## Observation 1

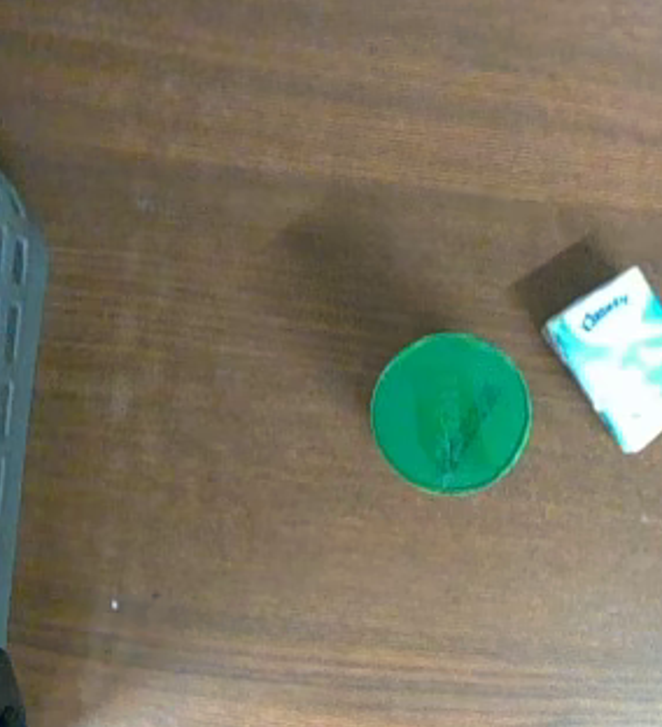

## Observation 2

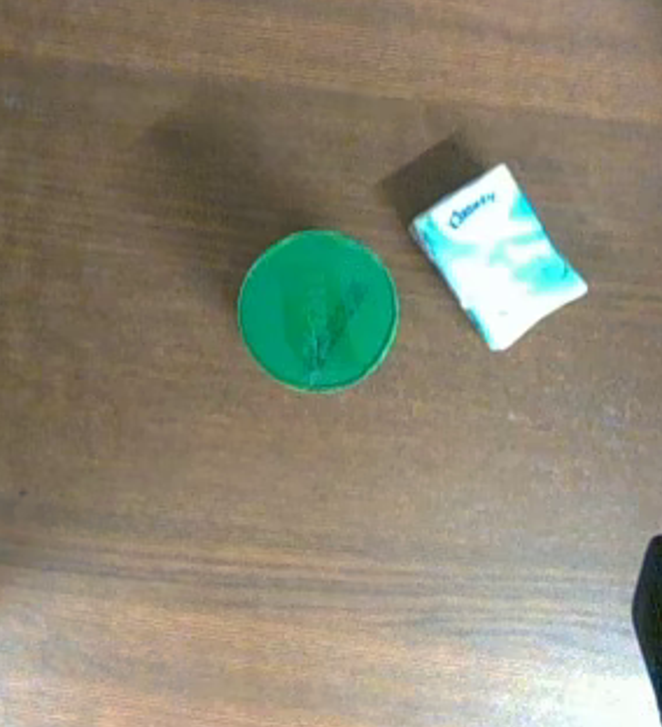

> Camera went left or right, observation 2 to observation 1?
left
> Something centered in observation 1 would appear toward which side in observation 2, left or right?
left
